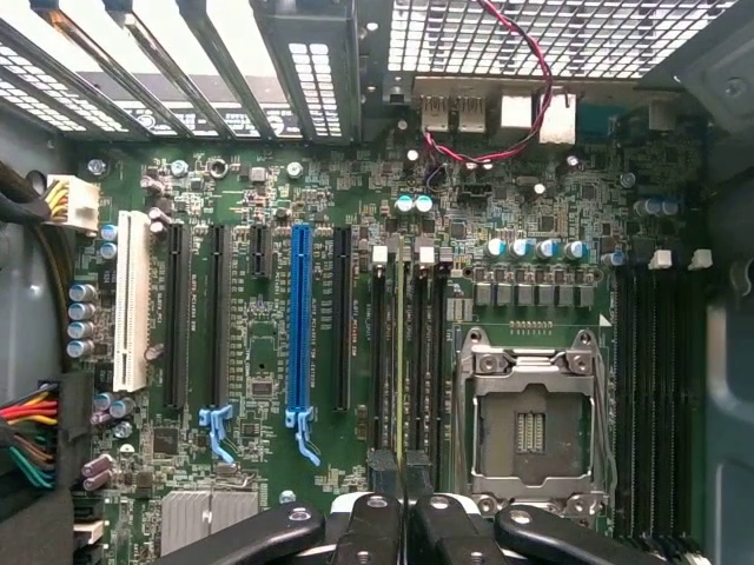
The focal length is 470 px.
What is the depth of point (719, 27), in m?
0.161
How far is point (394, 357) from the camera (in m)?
0.231
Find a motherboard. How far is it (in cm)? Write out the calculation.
Pixel: (304, 311)
Edges: (77, 357), (618, 325)
Size in the image = √((618 - 77)² + (357 - 325)²) = 542 px
True size ≈ 27.5 cm
Depth = focal length · true size / size in the image = 470 · 27.5 / 542 = 23.8 cm
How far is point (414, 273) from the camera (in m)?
0.231
